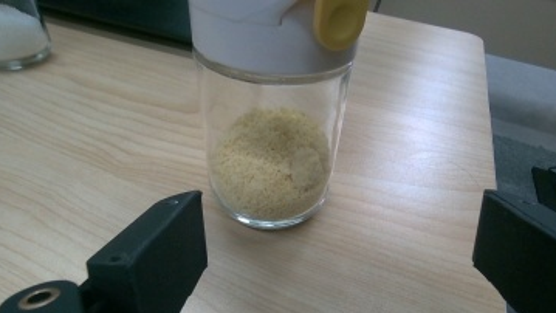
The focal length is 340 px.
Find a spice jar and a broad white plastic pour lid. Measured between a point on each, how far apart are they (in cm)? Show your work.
Spice jar: pixel (274, 50), depth ≈ 9.9 cm
Broad white plastic pour lid: pixel (260, 36), depth ≈ 9.7 cm
Gap in the image plane ≈ 0.5 cm
Depth gap = 9.9 - 9.7 = 0.2 cm
Distance = √(gap in the image plane² + depth gap²) = √(0.5² + 0.2²) = 0.5 cm
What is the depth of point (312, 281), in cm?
14.8
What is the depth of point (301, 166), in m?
0.139
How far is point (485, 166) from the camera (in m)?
0.225
